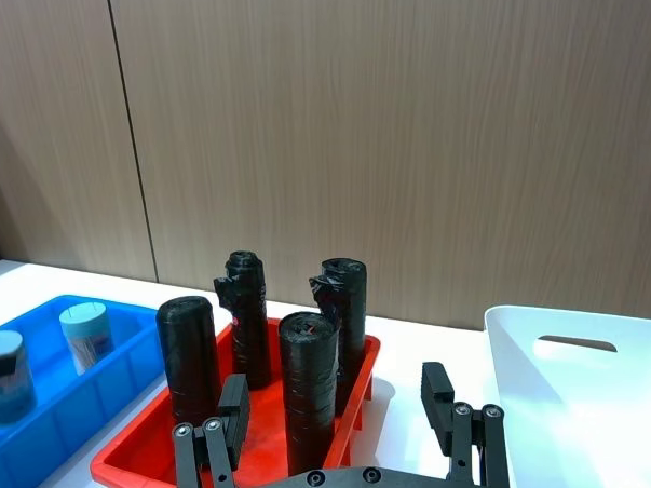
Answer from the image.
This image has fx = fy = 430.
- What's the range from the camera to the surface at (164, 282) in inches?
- It's roughly 30.1 in from the lens.
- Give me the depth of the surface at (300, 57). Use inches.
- Looks like 22.0 in.
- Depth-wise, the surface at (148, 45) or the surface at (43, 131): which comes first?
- The surface at (148, 45) is in front.
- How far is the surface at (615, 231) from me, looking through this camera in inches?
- 20.2 in, roughly.
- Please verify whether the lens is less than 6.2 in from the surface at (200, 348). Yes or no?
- No
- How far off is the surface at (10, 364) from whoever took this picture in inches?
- I'd say 14.8 in.
